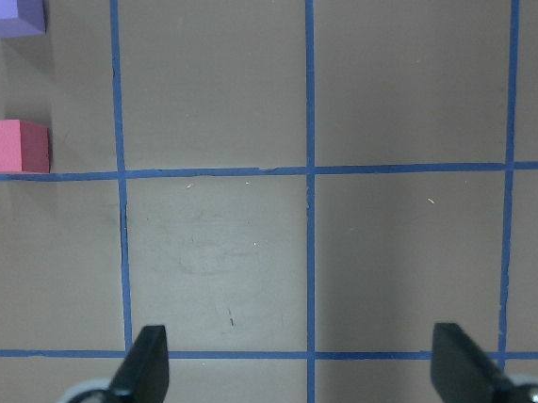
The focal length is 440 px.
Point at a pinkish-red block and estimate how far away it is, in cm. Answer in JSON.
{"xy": [8, 146], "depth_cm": 50.7}
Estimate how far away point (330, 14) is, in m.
0.53
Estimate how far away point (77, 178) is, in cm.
56.5
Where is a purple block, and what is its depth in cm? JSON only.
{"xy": [3, 18], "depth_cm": 49.8}
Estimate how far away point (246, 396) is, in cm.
58.1
